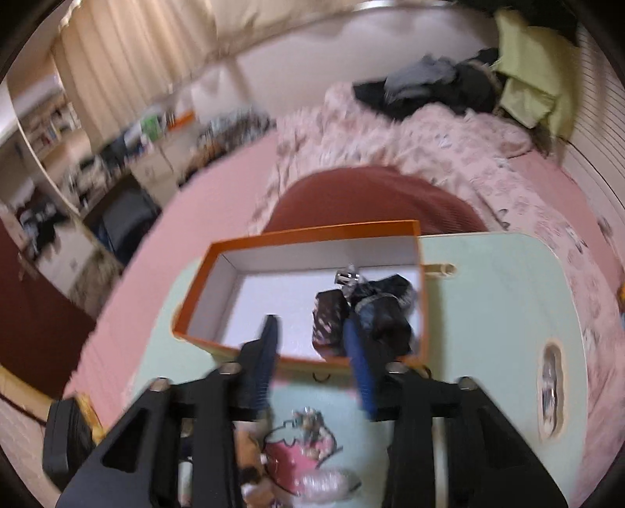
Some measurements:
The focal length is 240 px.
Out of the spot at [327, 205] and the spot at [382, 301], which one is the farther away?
the spot at [327, 205]
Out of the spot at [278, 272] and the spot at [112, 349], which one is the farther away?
the spot at [112, 349]
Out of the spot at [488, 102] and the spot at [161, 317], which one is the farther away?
the spot at [488, 102]
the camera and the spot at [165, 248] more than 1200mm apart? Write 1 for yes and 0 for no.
0
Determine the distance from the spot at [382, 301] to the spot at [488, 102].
around 981mm
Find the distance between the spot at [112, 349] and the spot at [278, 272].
around 724mm
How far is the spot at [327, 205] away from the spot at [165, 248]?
around 760mm
